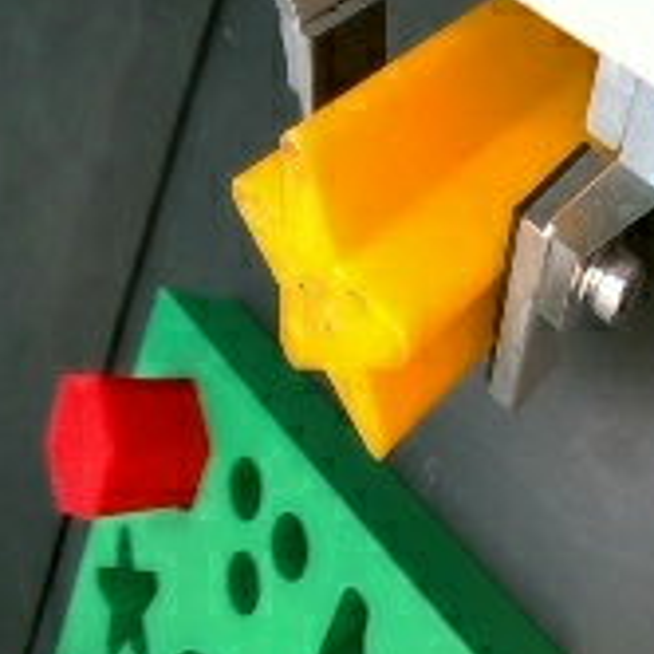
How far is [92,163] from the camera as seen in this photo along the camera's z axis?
398 millimetres

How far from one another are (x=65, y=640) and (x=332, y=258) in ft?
1.071

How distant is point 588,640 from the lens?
0.733ft

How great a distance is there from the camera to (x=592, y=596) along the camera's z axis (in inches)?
8.81

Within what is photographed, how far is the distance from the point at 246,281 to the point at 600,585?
22.3 cm

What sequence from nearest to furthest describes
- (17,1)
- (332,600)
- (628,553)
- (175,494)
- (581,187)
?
(581,187) → (628,553) → (332,600) → (175,494) → (17,1)

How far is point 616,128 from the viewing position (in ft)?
0.338

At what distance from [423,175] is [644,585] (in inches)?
6.24

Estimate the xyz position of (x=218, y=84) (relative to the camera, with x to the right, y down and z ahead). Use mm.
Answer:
(-63, -107, 383)

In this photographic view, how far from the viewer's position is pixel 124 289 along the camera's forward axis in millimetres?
420

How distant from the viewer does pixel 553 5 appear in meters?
0.076

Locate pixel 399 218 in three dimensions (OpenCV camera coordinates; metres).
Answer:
(0.015, -0.016, 0.126)

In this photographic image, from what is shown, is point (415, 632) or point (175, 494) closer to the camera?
point (415, 632)

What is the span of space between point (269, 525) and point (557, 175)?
0.187 metres

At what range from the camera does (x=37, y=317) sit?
42.0 centimetres

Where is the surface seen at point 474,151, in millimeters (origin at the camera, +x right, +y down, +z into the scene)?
(32, -29, 135)

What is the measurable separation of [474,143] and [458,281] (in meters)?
0.030

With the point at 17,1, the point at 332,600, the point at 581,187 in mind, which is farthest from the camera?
the point at 17,1

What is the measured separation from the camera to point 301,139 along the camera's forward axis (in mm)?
123

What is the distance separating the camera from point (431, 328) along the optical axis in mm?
116

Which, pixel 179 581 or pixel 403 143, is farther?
pixel 179 581

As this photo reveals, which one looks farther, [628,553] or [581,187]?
[628,553]
